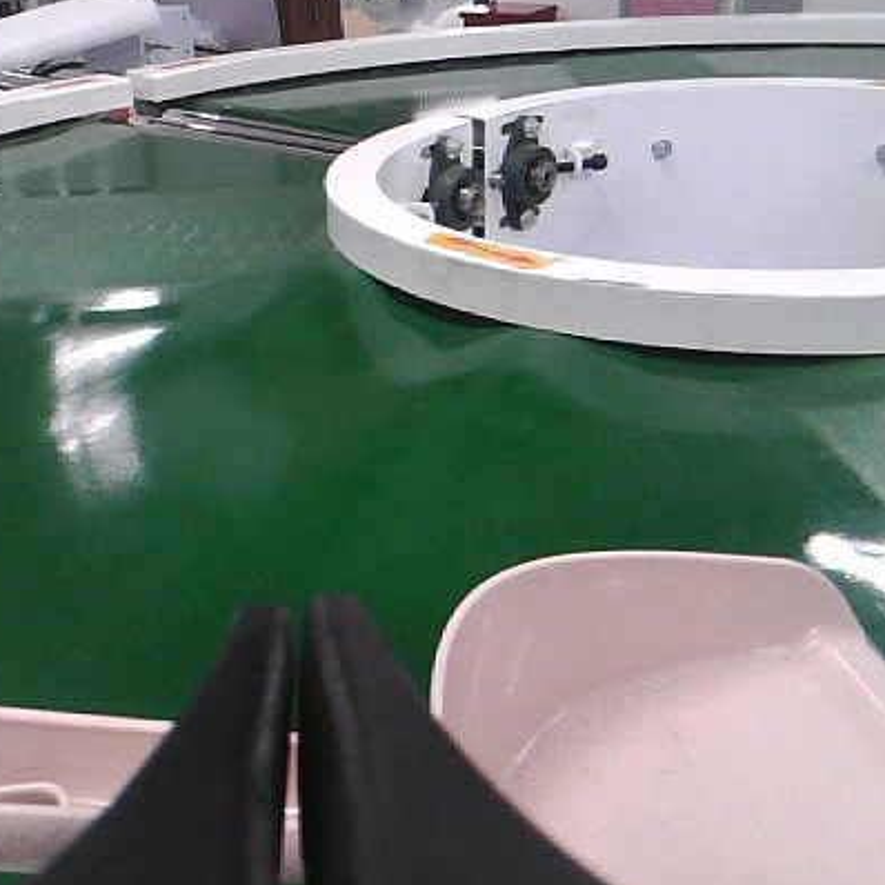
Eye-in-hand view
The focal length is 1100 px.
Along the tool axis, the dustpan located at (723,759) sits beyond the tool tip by 152 mm.
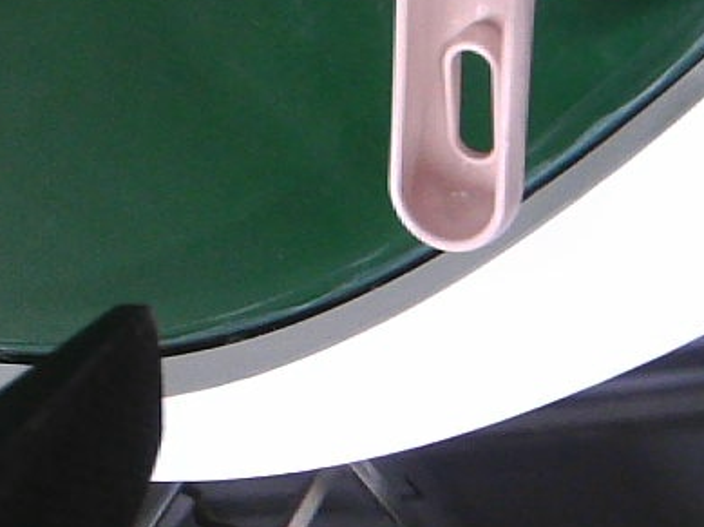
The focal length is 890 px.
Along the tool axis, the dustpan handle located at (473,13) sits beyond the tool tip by 98 mm.
